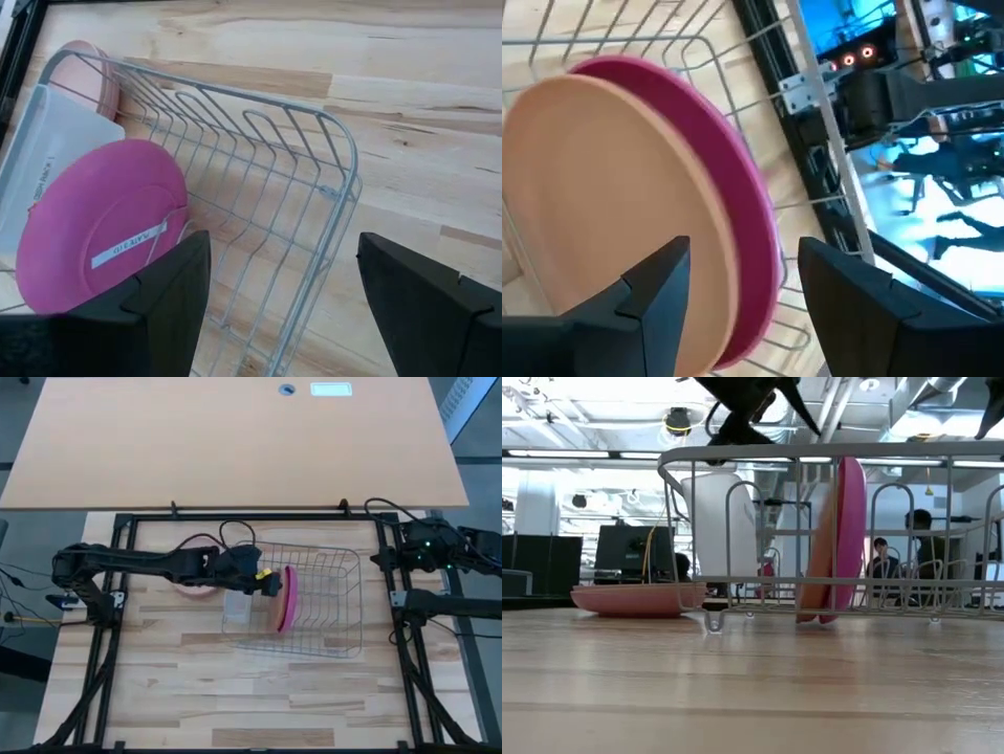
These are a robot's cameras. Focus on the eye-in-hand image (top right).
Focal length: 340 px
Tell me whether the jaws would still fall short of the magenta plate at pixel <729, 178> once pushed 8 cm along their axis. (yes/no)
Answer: no
